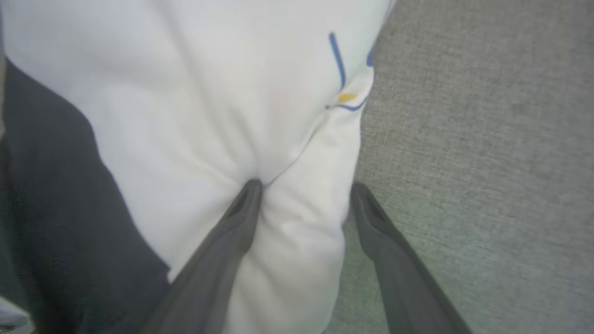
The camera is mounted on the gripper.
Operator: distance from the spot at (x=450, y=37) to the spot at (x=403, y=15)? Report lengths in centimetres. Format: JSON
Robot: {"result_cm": 2.0}
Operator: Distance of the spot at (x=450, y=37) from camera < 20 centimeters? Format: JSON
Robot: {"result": true}
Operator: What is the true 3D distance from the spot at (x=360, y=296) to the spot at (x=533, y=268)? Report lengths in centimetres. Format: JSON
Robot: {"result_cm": 6.7}
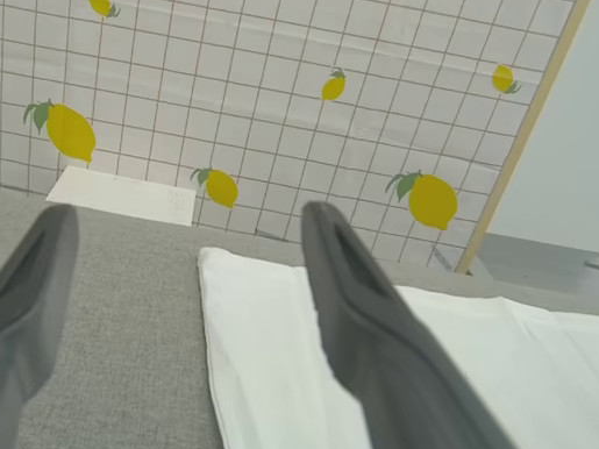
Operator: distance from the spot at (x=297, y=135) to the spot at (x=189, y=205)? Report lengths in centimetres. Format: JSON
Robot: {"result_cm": 20.2}
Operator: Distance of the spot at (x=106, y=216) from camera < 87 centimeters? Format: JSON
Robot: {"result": true}
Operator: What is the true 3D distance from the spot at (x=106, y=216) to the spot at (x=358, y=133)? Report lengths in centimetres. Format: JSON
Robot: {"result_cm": 57.6}
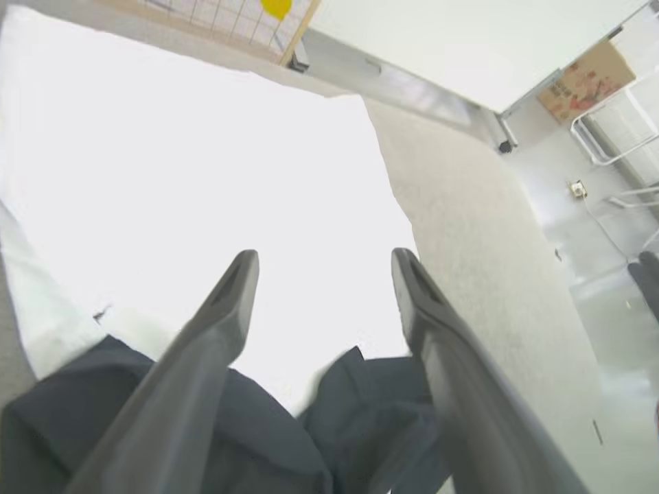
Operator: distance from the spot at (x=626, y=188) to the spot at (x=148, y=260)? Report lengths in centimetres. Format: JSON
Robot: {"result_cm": 369.2}
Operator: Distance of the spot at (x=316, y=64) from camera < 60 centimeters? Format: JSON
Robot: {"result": false}
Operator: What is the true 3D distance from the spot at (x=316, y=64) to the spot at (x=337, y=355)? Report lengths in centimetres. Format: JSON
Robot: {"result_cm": 109.5}
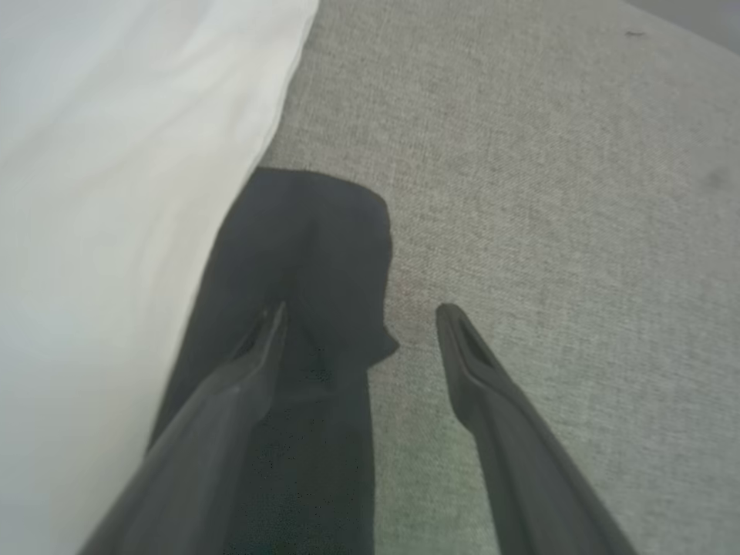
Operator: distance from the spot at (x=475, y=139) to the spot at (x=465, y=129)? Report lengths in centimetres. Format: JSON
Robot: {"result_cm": 0.5}
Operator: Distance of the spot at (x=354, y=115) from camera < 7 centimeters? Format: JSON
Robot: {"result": false}
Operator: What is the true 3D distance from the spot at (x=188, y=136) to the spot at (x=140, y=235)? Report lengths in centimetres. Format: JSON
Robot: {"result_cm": 3.2}
